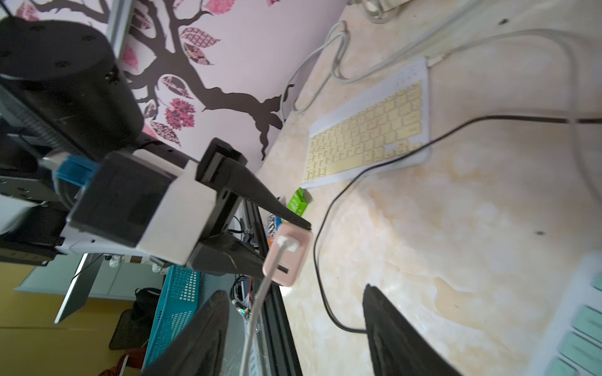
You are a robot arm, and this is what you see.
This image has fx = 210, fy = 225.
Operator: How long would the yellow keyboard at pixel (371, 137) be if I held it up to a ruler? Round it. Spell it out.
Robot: twenty-three centimetres
